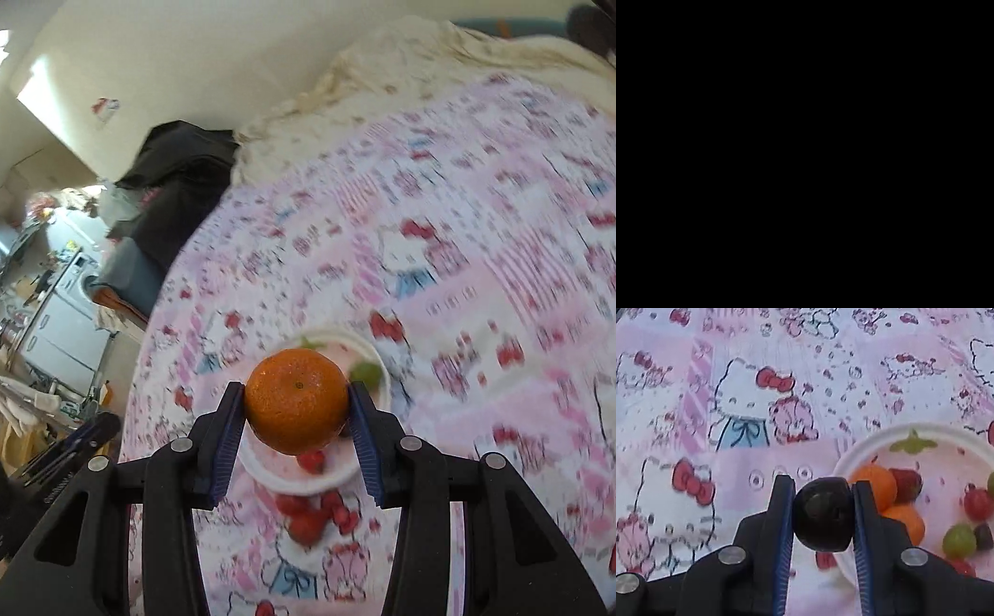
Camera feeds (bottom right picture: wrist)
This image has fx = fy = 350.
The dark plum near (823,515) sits 111mm from the camera.
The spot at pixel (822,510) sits 111mm from the camera.
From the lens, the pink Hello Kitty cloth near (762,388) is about 381mm away.
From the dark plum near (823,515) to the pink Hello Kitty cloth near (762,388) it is 292mm.
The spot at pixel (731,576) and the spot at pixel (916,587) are 42mm apart.
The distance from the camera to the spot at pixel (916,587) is 76mm.
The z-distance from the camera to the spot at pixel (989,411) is 346mm.
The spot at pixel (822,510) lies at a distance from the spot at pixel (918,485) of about 218mm.
